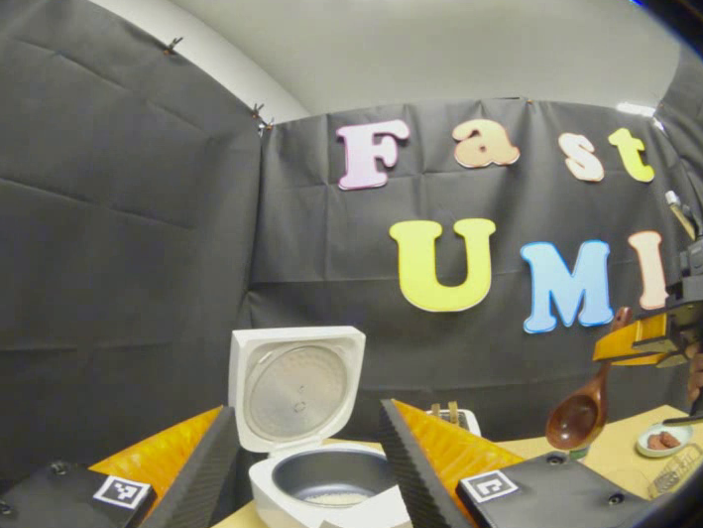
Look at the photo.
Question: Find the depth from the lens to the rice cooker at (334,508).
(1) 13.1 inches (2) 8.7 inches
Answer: (1)

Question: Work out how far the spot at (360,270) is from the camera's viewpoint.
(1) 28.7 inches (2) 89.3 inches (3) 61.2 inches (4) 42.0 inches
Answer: (4)

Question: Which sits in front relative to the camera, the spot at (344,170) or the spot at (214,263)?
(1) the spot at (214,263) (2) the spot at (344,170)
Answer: (1)

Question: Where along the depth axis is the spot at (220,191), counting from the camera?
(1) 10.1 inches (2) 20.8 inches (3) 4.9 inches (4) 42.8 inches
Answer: (4)

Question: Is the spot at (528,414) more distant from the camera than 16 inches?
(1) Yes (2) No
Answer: (1)

